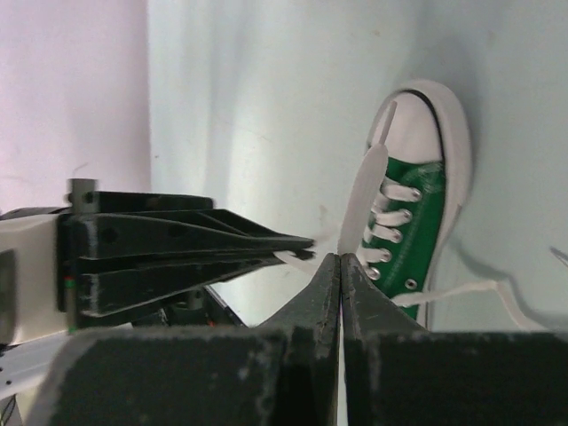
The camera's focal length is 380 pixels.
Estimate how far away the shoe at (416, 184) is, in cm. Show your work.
True size: about 16.5 cm
Opposite edges: (405, 293), (428, 81)
Size in the image = sqrt((428 - 405)^2 + (293 - 81)^2) = 213 px
Distance from the camera = focal length * true size / size in the image = 380 * 16.5 / 213 = 29.4 cm
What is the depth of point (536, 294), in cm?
27.9
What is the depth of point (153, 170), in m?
0.78
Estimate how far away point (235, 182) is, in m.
0.55
